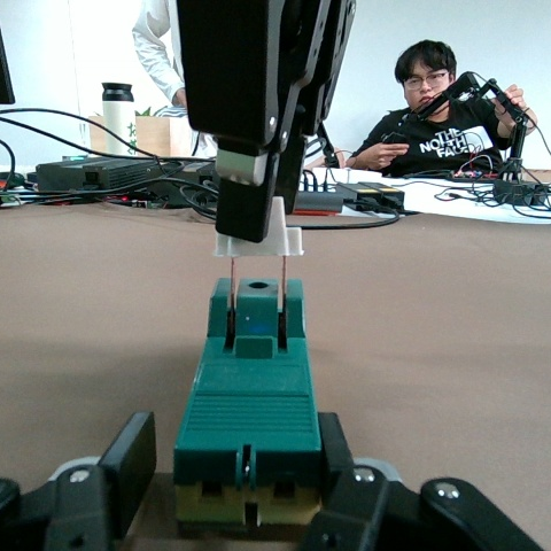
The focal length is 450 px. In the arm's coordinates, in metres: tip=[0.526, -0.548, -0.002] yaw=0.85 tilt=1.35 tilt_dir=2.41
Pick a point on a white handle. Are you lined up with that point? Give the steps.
White handle: pixel (274, 242)
Spot straight below the gripper: (242, 449)
Gap right in the picture ≈ 0.011 m
Gap up in the picture ≈ 0.056 m
Picture right, in the arm's axes = (cos(yaw), sin(yaw)) = (cos(0.85), sin(0.85)) = (0.660, 0.751)
Picture up, in the arm's axes = (-sin(yaw), cos(yaw)) = (-0.751, 0.660)
Move = gap right × picture right + gap up × picture up = 0.011 × (0.660, 0.751) + 0.056 × (-0.751, 0.660) = (-0.035, 0.045) m
New position = tip + move = (0.526, -0.548) + (-0.035, 0.045) = (0.491, -0.503) m
Length of the move = √((-0.035)² + 0.045²) = 0.057 m
Lined up (within 0.02 m)? 0.057 ≥ 0.02, so no
